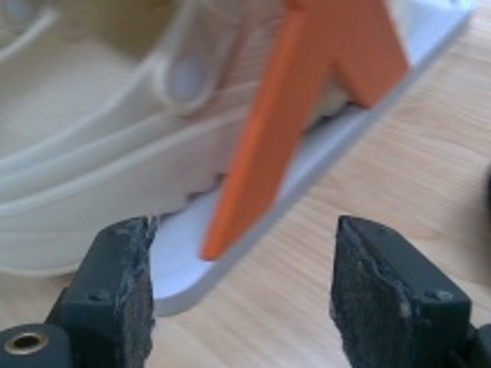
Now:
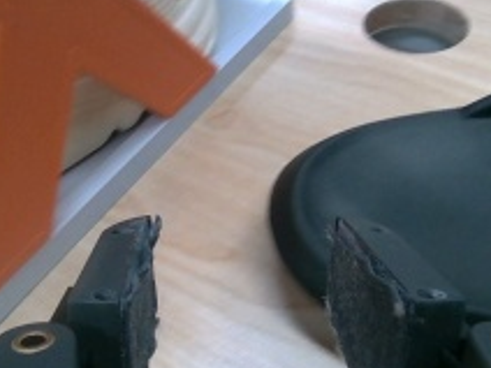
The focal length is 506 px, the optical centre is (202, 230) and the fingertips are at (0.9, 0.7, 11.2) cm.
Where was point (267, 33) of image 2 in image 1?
[448, 38]
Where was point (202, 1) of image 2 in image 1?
[403, 4]
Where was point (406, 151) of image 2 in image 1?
out of view
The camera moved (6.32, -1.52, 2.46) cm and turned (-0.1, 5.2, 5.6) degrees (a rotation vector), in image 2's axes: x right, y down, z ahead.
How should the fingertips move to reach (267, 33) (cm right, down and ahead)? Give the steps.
In image 1: (448, 38)
Lens distortion: small
With the camera's turn undone = (448, 38) rotated by (0.1, -5.2, -5.6) degrees = (375, 24)
Shift in x = 375 - 267 = 108 px
Pixels from centre = 375 - 202 = 173 px
Depth = (focal length * move right - pixels from centre * move ahead) / shift = (506 * 6.32 - 173 * 2.46) / 108 = (3197.92 - 425.58) / 108 = 2772.34 / 108 = 25.7 cm
Right of the camera = (x - centre x) * depth / focal length = (267 - 202) * 25.7 / 506 = 3.3 cm
Down from the camera = (y - centre y) * depth / focal length = (33 - 230) * 25.7 / 506 = -10.0 cm
From the fingertips = (right, down, depth) - fingertips = (3.3, -10.0, 25.7) - (0.9, 0.7, 11.2) = (2.4, -10.7, 14.5) cm
Is that point where the fingertips would close? no
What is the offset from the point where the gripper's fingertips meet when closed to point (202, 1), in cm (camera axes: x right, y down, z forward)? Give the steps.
In image 1: (403, 4)
Lens distortion: small
With the camera's turn undone = (403, 4) rotated by (0.1, -5.2, -5.6) degrees = (330, -6)
Shift in x = 330 - 202 = 128 px
Pixels from centre = 330 - 202 = 128 px
Depth = (focal length * move right - pixels from centre * move ahead) / shift = (506 * 6.32 - 128 * 2.46) / 128 = (3197.92 - 314.88) / 128 = 2883.04 / 128 = 22.5 cm
Right of the camera = (x - centre x) * depth / focal length = (202 - 202) * 22.5 / 506 = 0.0 cm
Down from the camera = (y - centre y) * depth / focal length = (1 - 230) * 22.5 / 506 = -10.2 cm
From the fingertips = (right, down, depth) - fingertips = (0.0, -10.2, 22.5) - (0.9, 0.7, 11.2) = (-0.9, -10.9, 11.3) cm
Is that point where the fingertips would close? no
